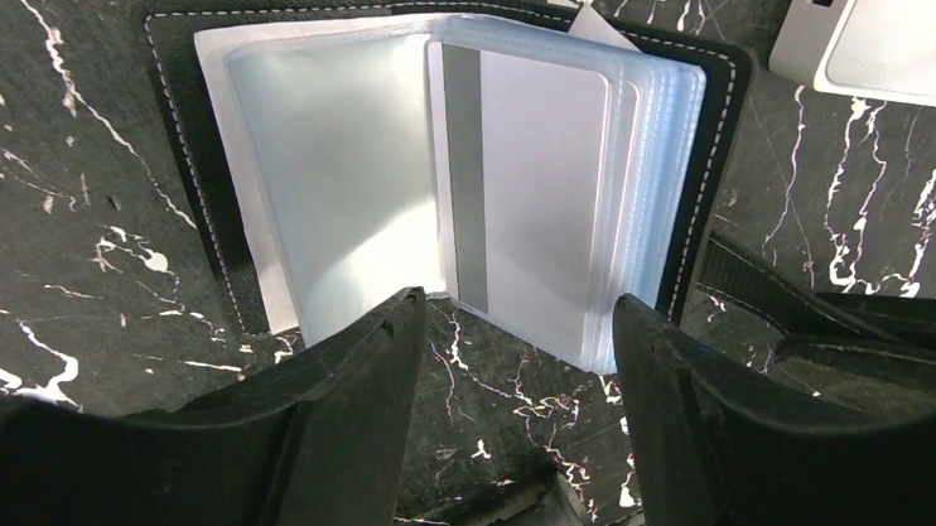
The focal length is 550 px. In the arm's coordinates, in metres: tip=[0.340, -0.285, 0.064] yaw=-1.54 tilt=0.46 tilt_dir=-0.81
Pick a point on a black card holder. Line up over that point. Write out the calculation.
Black card holder: pixel (172, 18)
Spot straight below the gripper: (495, 264)
Offset right in the image ≈ -0.069 m
Offset up in the image ≈ 0.070 m
Image right, in the arm's axes = (cos(yaw), sin(yaw)) = (cos(-1.54), sin(-1.54)) = (0.031, -1.000)
Image up, in the arm's axes = (-sin(yaw), cos(yaw)) = (1.000, 0.031)
Move = offset right · image right + offset up · image up = -0.069 · (0.031, -1.000) + 0.070 · (1.000, 0.031) = (0.068, 0.071) m
Target = tip + move = (0.340, -0.285) + (0.068, 0.071) = (0.408, -0.214) m
Length of the move = √(0.068² + 0.071²) = 0.098 m
Lined up already (within 0.02 m)? 0.098 ≥ 0.02, so no
